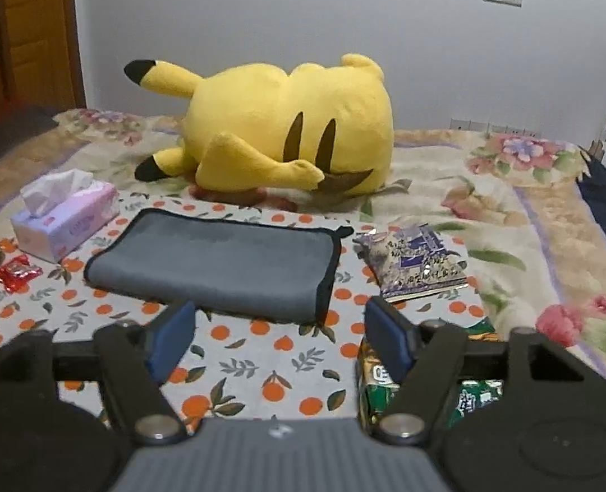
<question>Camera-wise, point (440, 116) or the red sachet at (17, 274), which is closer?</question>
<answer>The red sachet at (17, 274)</answer>
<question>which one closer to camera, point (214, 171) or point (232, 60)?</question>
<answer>Point (214, 171)</answer>
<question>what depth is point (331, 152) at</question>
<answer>Approximately 67.5 cm</answer>
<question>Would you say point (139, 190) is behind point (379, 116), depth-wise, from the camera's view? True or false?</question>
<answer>True</answer>
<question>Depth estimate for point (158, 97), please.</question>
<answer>Approximately 185.3 cm</answer>
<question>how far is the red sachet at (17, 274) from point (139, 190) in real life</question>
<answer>Approximately 33.6 cm</answer>
